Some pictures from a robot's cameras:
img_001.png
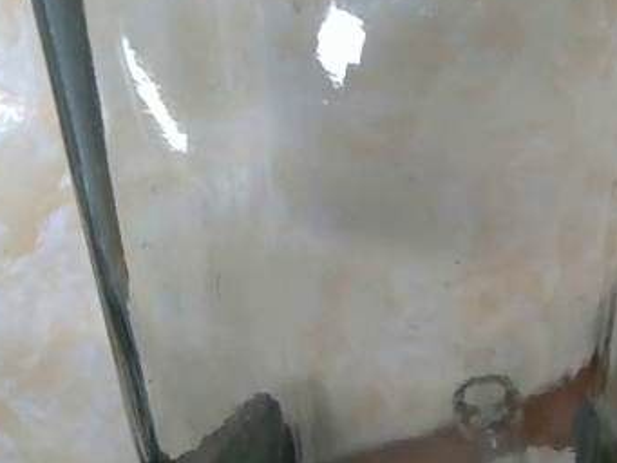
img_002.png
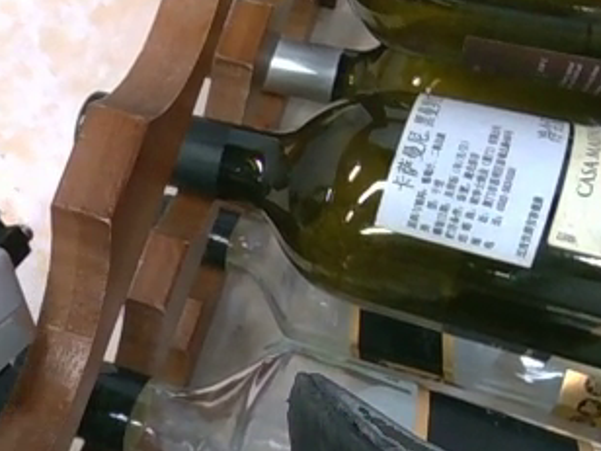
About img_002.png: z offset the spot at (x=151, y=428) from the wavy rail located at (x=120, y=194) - 8.6 cm
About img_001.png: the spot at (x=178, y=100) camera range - 29.1 cm
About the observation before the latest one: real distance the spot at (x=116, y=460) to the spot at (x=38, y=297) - 8.0 cm
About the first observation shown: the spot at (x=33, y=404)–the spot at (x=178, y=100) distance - 13.7 cm
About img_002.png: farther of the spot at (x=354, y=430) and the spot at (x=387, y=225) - the spot at (x=387, y=225)
